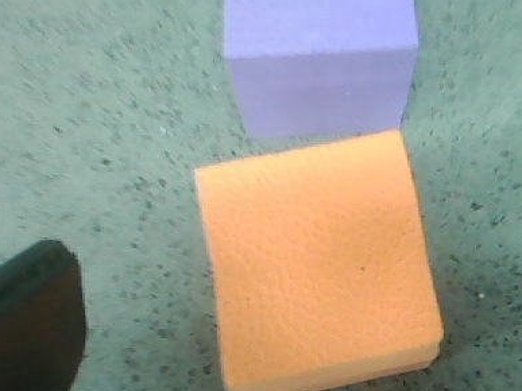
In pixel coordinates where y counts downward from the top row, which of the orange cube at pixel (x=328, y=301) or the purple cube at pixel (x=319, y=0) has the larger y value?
The orange cube

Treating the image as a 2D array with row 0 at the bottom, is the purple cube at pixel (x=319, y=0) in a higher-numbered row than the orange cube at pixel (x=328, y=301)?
Yes

